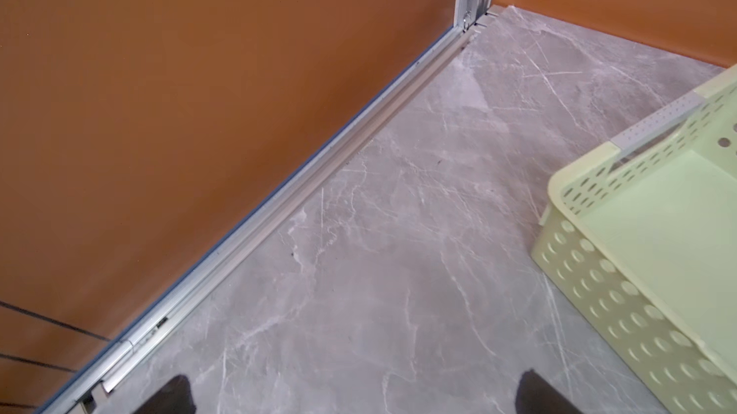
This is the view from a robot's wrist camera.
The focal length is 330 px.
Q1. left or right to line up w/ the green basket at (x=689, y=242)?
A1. Should be right.

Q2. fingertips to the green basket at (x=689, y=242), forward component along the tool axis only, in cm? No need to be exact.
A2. 16 cm or so.

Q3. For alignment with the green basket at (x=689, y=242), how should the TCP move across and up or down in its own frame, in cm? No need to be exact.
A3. Move the gripper 26 cm to the right and 6 cm down.

